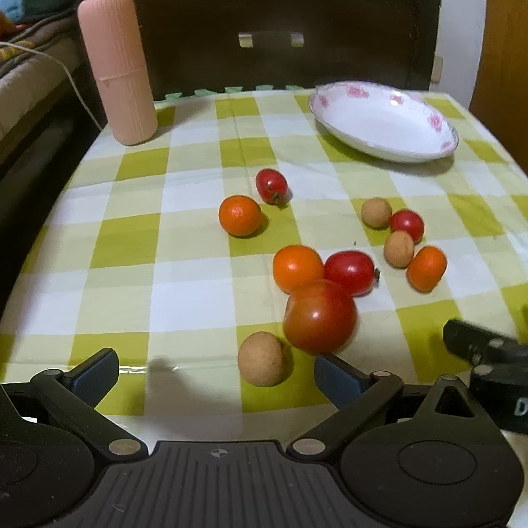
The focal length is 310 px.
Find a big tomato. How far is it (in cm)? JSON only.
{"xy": [320, 316], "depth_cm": 15.8}
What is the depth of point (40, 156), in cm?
30.3
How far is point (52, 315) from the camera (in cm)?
21.2
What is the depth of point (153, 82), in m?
0.406
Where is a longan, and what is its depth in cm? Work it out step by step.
Pixel: (261, 364)
Edges: (257, 332), (264, 386)
Apparent size = √((264 - 257)² + (386 - 332)²) = 54 px
Real size ≈ 3.0 cm
Depth = focal length · real size / apparent size = 310 · 3.0 / 54 = 17.2 cm
